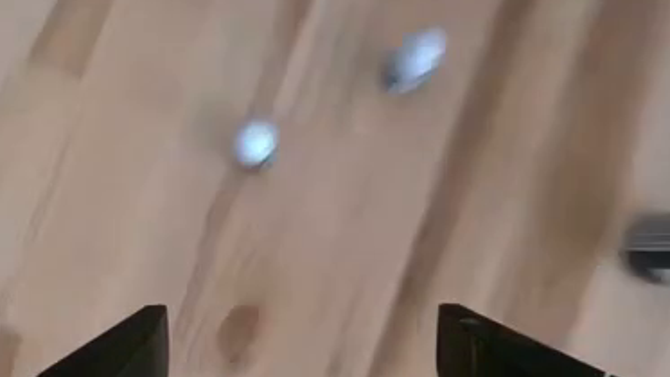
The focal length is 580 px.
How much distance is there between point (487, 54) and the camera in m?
0.308

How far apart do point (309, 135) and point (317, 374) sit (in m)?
0.117

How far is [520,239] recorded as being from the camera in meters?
0.298

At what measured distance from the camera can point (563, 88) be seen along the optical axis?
31.1 cm

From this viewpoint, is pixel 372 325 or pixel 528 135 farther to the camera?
pixel 528 135

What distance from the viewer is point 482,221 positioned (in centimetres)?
29.7

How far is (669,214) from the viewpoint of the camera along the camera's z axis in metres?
0.294

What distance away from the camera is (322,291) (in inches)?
11.11

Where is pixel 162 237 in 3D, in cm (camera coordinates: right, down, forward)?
(-8.5, 2.4, 27.5)

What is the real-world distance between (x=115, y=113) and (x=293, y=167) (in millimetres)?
93

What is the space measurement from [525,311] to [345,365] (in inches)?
3.58

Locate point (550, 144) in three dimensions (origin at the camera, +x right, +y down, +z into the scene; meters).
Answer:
(0.104, -0.021, 0.306)

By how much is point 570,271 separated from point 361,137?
12.1cm

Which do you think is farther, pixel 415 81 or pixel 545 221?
pixel 545 221

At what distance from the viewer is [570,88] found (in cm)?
31.1

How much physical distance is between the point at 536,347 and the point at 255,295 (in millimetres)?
203

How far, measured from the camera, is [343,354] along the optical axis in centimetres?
28.0

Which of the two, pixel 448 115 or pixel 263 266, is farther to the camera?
pixel 448 115

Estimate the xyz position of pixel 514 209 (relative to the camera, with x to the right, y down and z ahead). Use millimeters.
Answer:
(86, 11, 300)

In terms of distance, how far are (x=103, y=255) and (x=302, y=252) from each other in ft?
0.320

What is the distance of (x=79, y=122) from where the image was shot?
277mm
